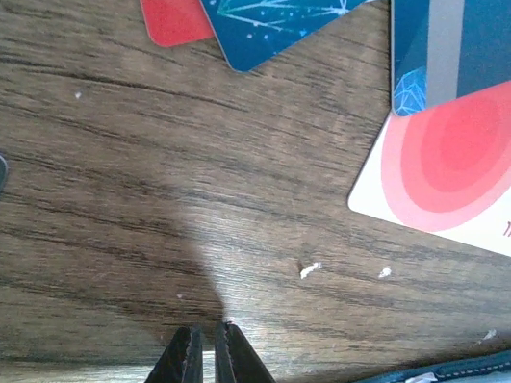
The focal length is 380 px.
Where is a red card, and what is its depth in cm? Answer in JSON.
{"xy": [172, 8], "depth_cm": 6.4}
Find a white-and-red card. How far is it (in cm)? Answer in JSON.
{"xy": [444, 173], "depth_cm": 9.8}
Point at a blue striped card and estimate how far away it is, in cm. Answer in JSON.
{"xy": [448, 34], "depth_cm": 8.0}
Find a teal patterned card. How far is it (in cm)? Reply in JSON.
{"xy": [290, 5], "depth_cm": 6.8}
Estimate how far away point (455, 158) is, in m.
0.097
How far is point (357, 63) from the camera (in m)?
0.079
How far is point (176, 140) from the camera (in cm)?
7.4
